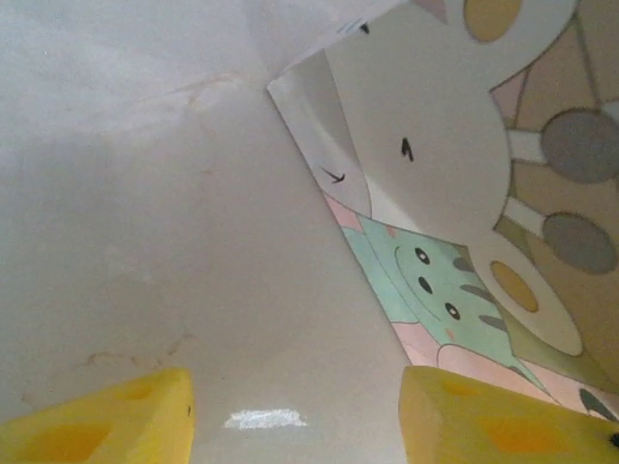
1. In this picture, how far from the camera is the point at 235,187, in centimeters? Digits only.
10.7
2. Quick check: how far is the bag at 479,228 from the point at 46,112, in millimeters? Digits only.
82
